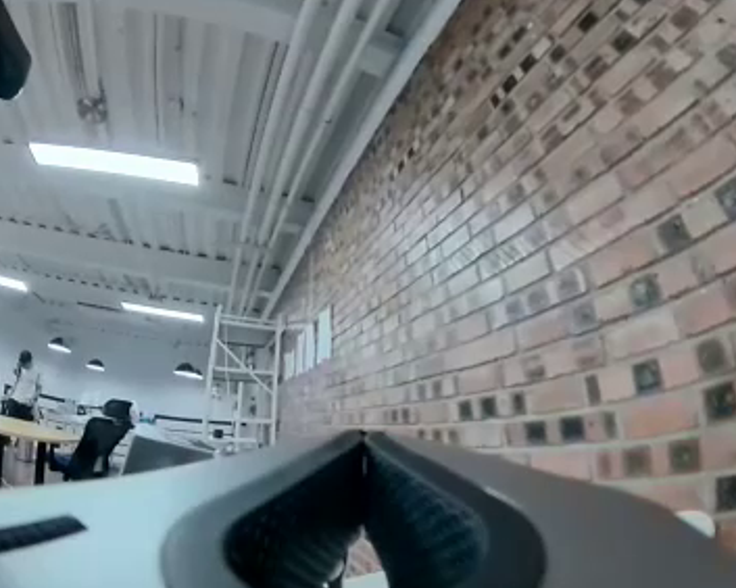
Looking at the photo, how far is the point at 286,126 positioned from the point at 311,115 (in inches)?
11.48

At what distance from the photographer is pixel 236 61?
1557 millimetres

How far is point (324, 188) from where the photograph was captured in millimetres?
2675

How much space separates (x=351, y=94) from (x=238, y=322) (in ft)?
6.861

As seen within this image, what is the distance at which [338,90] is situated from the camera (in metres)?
1.395

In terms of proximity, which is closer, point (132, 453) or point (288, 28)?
point (132, 453)

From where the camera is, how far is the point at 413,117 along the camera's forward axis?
3.701 ft

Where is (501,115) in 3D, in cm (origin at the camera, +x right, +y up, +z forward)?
(34.4, 45.1, 69.3)

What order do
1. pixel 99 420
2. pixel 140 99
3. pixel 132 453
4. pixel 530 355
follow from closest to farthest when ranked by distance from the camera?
pixel 132 453, pixel 530 355, pixel 140 99, pixel 99 420

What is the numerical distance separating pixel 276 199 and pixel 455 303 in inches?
70.61

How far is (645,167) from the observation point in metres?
0.382

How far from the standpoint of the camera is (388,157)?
4.270 ft

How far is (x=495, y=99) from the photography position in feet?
2.357

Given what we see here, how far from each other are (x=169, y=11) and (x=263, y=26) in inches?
19.92

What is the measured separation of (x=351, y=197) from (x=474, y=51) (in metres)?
1.011

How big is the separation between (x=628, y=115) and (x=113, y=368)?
5.685 m

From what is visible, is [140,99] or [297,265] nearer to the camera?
[140,99]

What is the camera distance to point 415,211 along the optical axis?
1040 millimetres

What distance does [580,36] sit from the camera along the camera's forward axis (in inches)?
18.40

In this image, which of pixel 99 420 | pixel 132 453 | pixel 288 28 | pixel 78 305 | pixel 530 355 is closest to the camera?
pixel 132 453

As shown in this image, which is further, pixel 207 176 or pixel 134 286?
pixel 134 286

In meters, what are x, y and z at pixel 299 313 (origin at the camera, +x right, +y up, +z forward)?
(-0.537, -0.158, 2.420)

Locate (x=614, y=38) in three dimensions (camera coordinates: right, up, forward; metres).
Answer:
(0.483, 0.484, 0.400)
